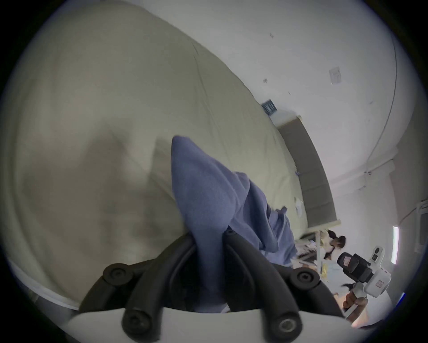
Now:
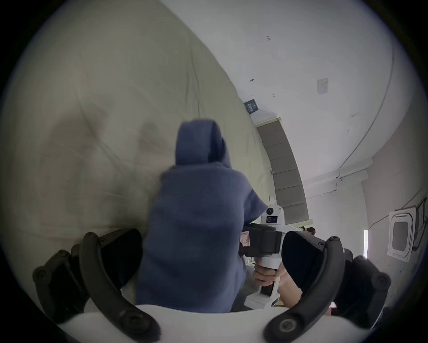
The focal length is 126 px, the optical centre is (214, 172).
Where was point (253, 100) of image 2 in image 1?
[270, 101]
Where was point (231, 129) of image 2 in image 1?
[245, 133]
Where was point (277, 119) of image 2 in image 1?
[297, 117]
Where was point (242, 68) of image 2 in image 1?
[253, 71]
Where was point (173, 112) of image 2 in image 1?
[184, 127]
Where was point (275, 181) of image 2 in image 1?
[300, 182]
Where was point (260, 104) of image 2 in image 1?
[278, 104]
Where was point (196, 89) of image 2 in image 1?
[206, 102]
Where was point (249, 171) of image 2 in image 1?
[268, 172]
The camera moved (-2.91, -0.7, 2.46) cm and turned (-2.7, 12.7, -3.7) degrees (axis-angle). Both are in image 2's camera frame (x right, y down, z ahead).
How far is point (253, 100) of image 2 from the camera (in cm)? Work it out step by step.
In image 1: (270, 101)
Lens distortion: too large to triangulate
Estimated depth ≈ 114.7 cm
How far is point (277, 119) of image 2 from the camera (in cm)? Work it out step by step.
In image 1: (297, 117)
Lens distortion: too large to triangulate
Estimated depth ≈ 129.8 cm
